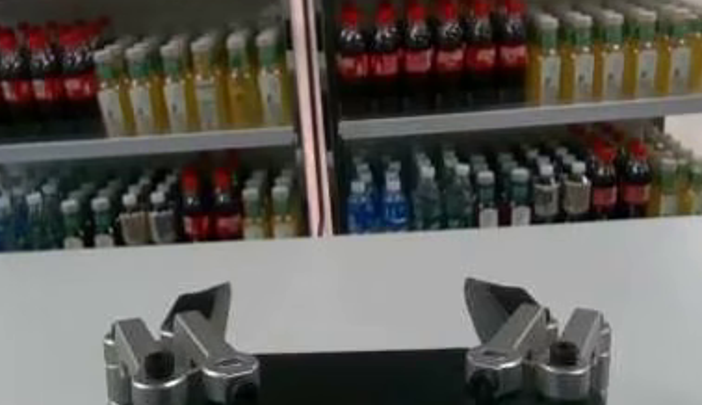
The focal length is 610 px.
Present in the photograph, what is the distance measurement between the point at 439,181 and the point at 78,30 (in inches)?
34.70

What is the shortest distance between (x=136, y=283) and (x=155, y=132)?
0.909m

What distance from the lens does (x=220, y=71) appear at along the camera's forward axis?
4.425ft

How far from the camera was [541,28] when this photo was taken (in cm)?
129.1

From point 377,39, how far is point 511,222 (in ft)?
1.668

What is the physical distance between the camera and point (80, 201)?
143.8 centimetres

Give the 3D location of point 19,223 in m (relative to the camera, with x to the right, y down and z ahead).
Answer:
(-0.768, 0.049, 1.417)

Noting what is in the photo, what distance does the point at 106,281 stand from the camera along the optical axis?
1.722 ft

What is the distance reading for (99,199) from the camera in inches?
55.79

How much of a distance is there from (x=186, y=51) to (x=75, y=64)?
0.780 ft

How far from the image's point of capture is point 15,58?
1.319 metres

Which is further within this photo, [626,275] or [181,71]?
[181,71]

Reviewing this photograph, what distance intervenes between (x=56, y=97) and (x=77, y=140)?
0.342 feet

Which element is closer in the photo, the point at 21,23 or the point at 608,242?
the point at 608,242

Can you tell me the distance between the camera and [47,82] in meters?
1.328

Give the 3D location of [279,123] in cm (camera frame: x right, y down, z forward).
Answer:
(-15.8, -17.5, 135.1)

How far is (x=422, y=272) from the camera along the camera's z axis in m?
0.513

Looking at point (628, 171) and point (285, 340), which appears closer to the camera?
point (285, 340)

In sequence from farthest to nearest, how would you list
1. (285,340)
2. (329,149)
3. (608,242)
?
(329,149), (608,242), (285,340)

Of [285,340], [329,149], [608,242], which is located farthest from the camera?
[329,149]

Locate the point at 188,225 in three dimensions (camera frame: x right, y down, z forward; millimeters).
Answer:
(-375, 53, 1412)

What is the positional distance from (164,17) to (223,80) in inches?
13.26

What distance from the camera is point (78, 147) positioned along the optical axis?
52.70 inches
